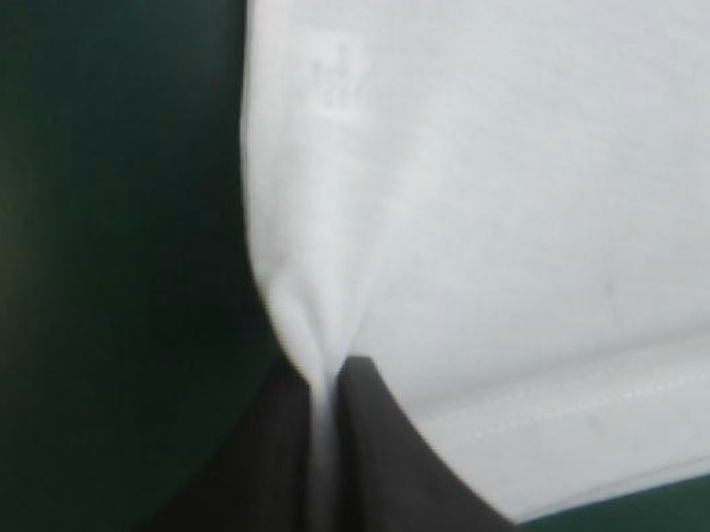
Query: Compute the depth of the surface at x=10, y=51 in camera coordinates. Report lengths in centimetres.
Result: 15.3
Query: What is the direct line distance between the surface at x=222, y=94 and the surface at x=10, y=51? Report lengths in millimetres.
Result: 51
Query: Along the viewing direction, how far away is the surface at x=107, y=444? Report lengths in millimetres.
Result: 179
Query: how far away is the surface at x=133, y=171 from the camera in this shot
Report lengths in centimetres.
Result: 16.5
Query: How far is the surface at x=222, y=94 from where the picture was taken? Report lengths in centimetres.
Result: 16.4
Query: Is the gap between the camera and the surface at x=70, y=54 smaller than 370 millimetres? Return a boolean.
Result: True
